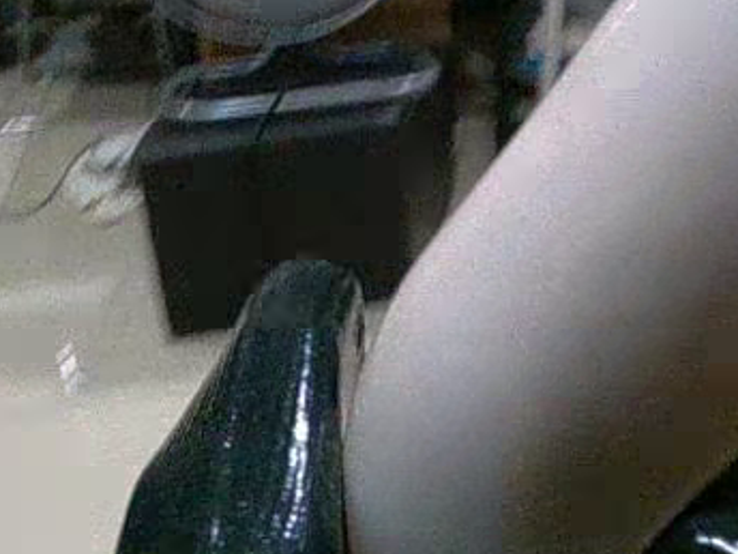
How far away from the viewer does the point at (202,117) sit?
1110 millimeters

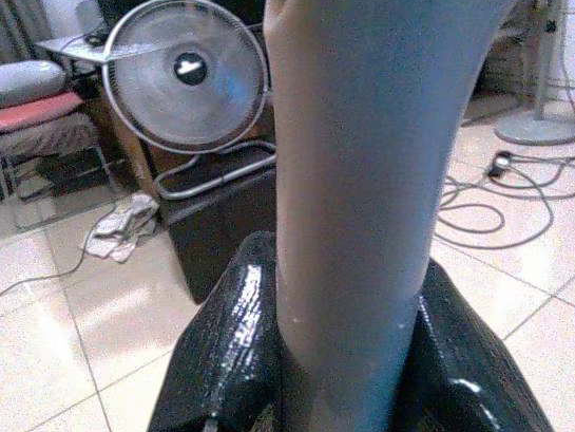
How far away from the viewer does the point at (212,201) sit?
1135 millimeters

